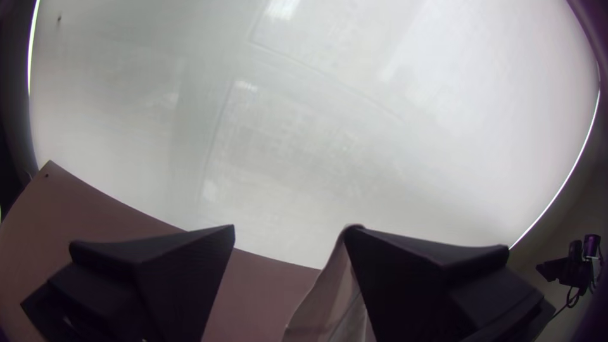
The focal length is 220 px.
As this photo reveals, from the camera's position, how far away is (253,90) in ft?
0.842

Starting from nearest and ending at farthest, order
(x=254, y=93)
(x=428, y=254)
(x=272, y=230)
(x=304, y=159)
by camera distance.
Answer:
(x=428, y=254)
(x=254, y=93)
(x=304, y=159)
(x=272, y=230)

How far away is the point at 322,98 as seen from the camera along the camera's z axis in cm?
26.3

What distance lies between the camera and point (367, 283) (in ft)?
0.286

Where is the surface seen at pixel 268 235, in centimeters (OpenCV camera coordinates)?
(-3.8, 11.5, 40.2)

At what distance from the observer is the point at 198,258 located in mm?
74

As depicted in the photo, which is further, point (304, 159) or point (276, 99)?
point (304, 159)

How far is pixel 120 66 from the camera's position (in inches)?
8.67

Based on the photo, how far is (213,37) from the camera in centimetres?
21.5

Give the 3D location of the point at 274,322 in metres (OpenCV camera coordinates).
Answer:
(-0.016, 0.163, 0.202)

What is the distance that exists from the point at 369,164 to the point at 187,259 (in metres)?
0.300

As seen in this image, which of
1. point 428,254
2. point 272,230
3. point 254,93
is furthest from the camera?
point 272,230

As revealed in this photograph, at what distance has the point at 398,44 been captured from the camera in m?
0.214

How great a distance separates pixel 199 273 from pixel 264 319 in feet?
0.569

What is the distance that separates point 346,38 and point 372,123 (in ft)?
0.394

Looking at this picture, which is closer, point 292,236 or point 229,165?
point 229,165

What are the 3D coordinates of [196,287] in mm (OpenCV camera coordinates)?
(-36, 44, 72)

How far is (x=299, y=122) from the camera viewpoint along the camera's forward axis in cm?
28.2

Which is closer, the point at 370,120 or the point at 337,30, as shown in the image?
the point at 337,30

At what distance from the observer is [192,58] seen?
228mm

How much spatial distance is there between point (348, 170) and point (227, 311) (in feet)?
0.834

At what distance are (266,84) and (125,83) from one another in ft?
0.715

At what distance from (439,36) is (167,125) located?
40.8cm
